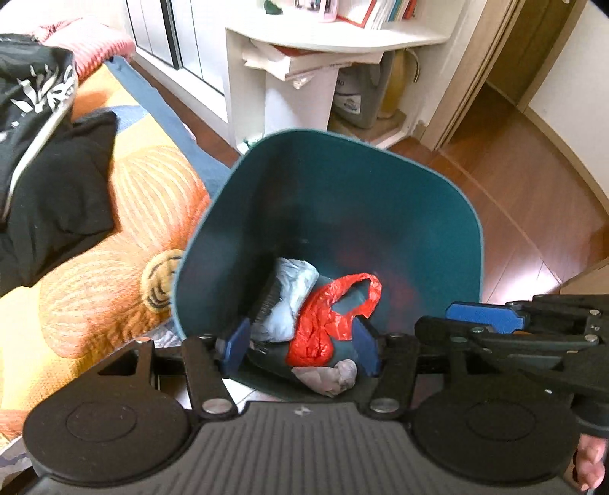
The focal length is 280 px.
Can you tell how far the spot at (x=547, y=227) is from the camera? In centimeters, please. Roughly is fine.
87
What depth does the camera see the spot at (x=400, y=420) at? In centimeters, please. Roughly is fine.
5
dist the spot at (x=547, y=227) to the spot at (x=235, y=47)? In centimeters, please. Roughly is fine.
128
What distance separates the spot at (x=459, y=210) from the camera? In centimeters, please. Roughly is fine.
25
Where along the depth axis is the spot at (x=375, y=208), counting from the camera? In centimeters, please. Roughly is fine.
33
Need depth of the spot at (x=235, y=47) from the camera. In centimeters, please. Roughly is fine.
52
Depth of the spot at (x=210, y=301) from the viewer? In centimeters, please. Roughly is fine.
23
